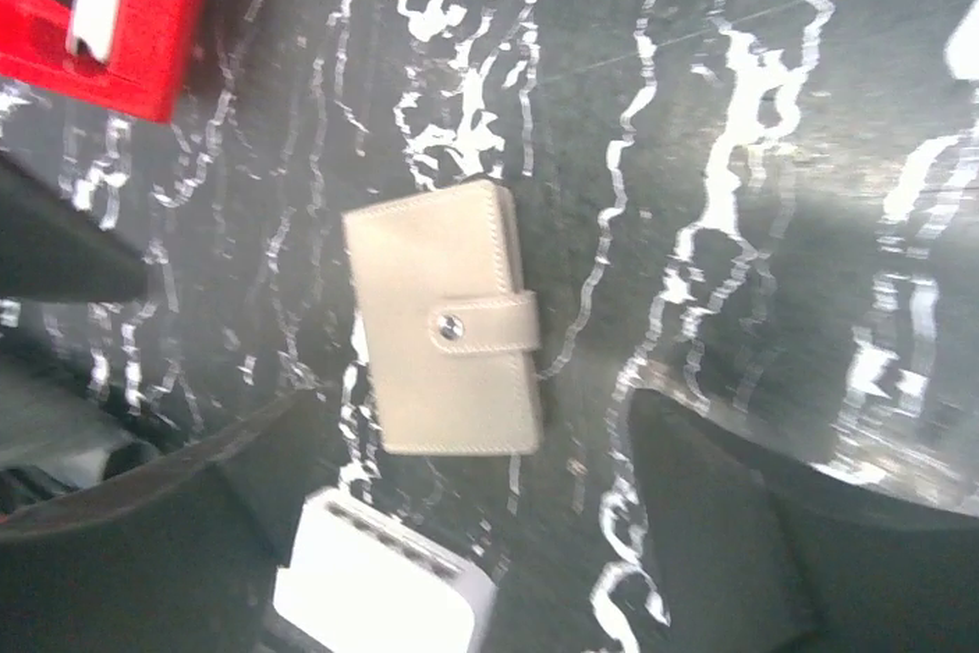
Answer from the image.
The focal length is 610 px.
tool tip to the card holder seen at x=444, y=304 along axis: 0.075m
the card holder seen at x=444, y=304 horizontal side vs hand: left
